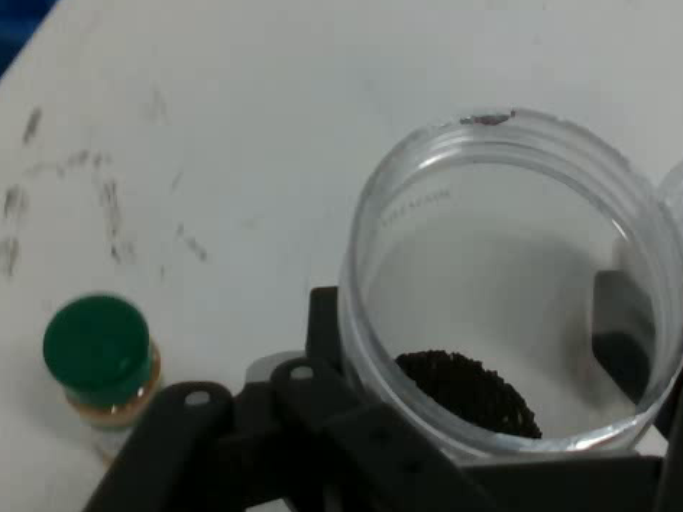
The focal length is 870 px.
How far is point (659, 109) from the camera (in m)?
0.499
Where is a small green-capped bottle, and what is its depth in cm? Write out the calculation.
Location: (97, 357)
Endpoints: (66, 395), (153, 343)
Apparent size = √((153 − 66)² + (395 − 343)²) = 101 px
Physical size ≈ 3.4 cm
Distance = focal length × physical size / apparent size = 870 × 3.4 / 101 = 29.3 cm
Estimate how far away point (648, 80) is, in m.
0.511
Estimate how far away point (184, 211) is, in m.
0.455
